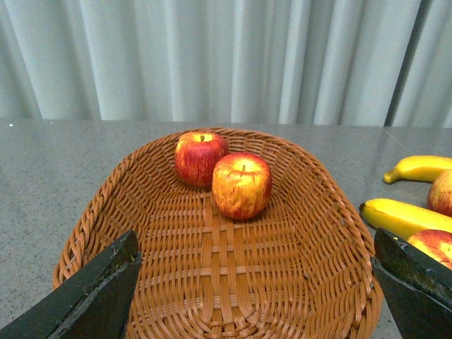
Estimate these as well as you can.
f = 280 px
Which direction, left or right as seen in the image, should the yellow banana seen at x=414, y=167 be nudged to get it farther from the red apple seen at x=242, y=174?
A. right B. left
A
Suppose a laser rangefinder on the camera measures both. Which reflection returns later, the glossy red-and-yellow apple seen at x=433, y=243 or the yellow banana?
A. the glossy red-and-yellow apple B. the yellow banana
B
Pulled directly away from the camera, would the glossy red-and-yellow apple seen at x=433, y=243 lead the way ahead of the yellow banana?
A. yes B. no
B
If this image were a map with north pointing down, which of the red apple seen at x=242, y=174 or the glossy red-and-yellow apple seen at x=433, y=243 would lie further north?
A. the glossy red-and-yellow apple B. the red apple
A
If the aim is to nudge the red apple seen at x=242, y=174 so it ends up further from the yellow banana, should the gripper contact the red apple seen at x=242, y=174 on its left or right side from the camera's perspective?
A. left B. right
B
